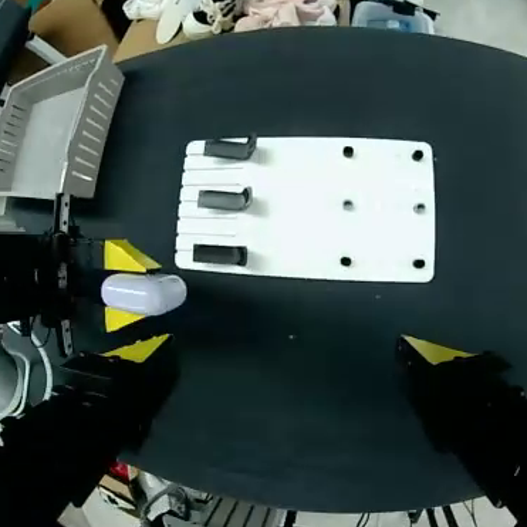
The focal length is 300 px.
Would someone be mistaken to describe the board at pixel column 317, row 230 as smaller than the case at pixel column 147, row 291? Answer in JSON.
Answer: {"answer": "yes"}
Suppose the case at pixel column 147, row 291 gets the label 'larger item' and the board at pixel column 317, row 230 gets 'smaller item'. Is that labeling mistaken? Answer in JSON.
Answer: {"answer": "yes"}
